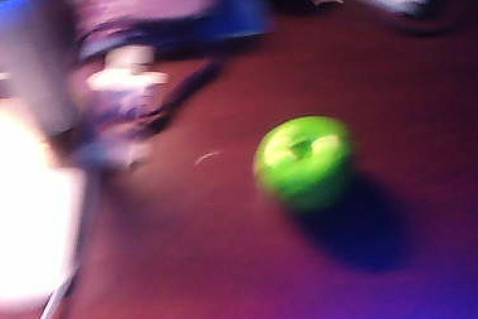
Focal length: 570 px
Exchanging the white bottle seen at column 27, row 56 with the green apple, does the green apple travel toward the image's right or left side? left
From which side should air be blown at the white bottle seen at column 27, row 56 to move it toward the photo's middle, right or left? left
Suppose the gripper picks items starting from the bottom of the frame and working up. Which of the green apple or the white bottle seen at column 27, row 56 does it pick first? the green apple
